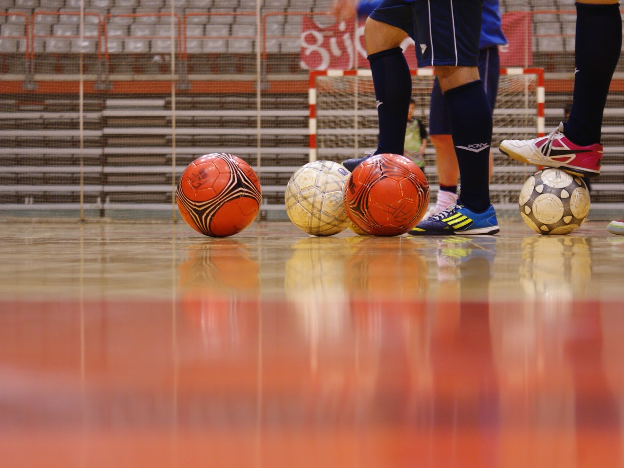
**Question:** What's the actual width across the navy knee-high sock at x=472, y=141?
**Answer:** 0.09 m or so.

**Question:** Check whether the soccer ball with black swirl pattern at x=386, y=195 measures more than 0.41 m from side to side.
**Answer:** No

